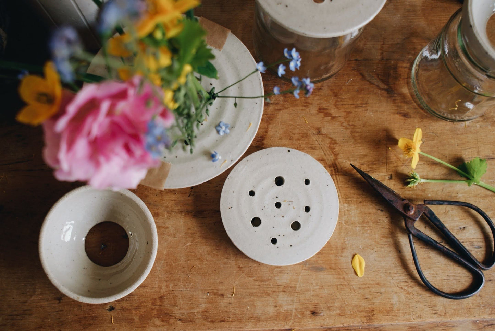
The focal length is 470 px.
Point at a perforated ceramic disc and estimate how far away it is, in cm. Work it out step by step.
Pixel: (280, 207)
Edge pixels: (227, 179), (331, 233)
Size in the image = sqrt((331 - 227)^2 + (233 - 179)^2) = 117 px
Real size: about 10.6 cm
Depth = focal length * real size / size in the image = 470 * 10.6 / 117 = 42.6 cm
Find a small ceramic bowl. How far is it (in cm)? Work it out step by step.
Pixel: (74, 252)
Edge pixels: (48, 276), (149, 210)
Size in the image = sqrt((149 - 48)^2 + (276 - 210)^2) = 121 px
Real size: about 10.4 cm
Depth = focal length * real size / size in the image = 470 * 10.4 / 121 = 40.4 cm
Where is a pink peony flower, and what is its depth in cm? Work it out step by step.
Pixel: (105, 134)
Edge pixels: (55, 171), (161, 95)
Size in the image = sqrt((161 - 55)^2 + (171 - 95)^2) = 130 px
Real size: about 7.3 cm
Depth = focal length * real size / size in the image = 470 * 7.3 / 130 = 26.4 cm
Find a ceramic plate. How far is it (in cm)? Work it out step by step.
Pixel: (220, 112)
Edge pixels: (187, 186), (249, 52)
Size in the image = sqrt((249 - 187)^2 + (186 - 52)^2) = 148 px
Real size: about 12.4 cm
Depth = focal length * real size / size in the image = 470 * 12.4 / 148 = 39.4 cm
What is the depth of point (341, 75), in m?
0.46
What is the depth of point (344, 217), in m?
0.44
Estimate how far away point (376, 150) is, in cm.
45.2
